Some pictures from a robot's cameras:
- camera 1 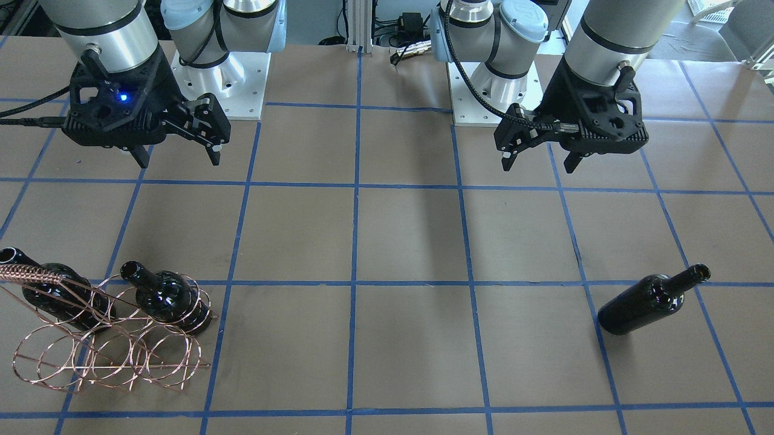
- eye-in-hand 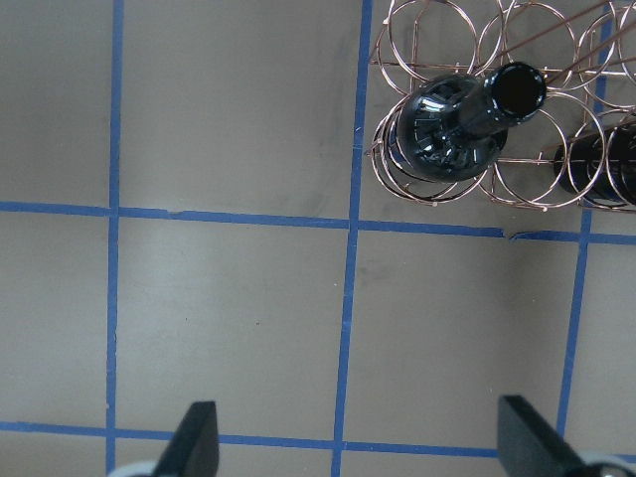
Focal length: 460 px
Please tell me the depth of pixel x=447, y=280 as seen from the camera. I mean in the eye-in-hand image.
That's 47.6 cm.

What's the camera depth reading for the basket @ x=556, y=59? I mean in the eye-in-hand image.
45.3 cm.

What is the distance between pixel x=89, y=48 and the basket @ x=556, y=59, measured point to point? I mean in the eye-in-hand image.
Somewhere around 46.2 cm.

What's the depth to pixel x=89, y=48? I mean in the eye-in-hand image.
Roughly 45.2 cm.

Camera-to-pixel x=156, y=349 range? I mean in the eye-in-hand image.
The depth is 48.4 cm.

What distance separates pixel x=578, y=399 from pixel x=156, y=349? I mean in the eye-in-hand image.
Just about 45.3 cm.

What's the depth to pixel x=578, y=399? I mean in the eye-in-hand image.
It's roughly 48.9 cm from the lens.

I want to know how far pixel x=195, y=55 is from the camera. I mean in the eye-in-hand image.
Roughly 45.3 cm.

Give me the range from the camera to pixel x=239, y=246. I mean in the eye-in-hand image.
Somewhere near 47.3 cm.

